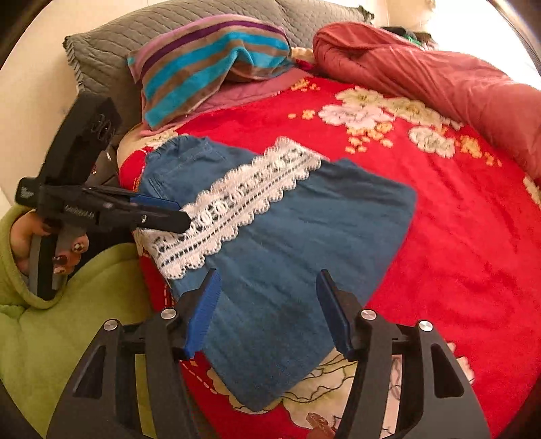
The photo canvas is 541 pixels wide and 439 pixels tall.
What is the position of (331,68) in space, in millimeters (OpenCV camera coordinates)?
(235, -579, 594)

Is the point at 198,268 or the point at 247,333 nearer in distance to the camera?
the point at 247,333

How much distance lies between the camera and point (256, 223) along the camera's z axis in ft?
0.597

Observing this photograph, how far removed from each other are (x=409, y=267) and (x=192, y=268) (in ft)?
0.591

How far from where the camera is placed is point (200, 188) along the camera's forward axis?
0.241 meters

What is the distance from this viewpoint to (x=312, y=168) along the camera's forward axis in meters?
0.211

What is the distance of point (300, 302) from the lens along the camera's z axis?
0.432 ft

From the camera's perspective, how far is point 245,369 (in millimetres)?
102

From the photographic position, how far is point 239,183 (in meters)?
0.205

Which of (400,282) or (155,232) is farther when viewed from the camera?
(155,232)

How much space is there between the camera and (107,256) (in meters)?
0.207

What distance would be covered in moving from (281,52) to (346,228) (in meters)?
0.744

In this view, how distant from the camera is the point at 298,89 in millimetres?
565

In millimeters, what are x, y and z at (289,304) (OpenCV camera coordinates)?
(14, 55, 132)

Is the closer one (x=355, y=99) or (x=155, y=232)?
(x=155, y=232)

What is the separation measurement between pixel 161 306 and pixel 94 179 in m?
0.743

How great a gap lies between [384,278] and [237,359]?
12.5 centimetres

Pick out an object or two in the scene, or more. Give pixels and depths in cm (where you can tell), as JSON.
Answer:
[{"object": "white lace band", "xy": [243, 199]}, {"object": "grey pillow", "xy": [112, 57]}, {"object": "striped pillow", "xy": [203, 64], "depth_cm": 46.1}, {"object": "rolled rust-red quilt", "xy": [440, 74]}]
